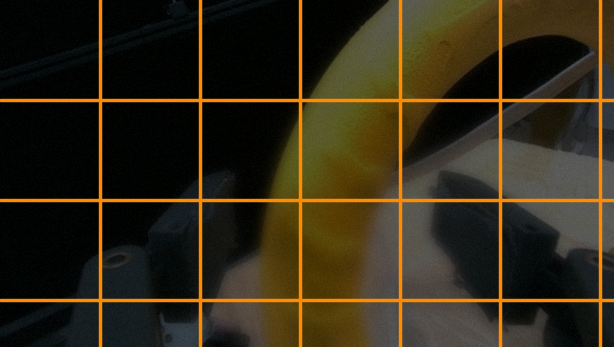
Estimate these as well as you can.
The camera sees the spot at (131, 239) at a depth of one thousand fifty-nine millimetres.
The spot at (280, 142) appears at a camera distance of one thousand one hundred fifty millimetres.
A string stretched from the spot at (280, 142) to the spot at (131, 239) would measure six hundred nine millimetres.
